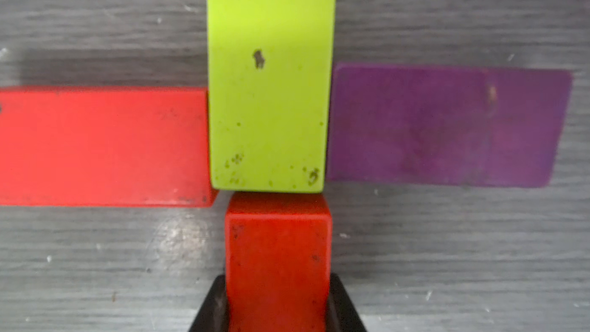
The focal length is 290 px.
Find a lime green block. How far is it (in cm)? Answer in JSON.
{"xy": [290, 113], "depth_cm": 7.0}
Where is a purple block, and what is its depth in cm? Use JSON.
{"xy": [452, 126], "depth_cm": 7.1}
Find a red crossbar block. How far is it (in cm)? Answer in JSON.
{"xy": [78, 145], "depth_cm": 7.4}
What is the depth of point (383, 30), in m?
0.08
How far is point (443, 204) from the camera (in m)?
0.09
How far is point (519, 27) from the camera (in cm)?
7.8
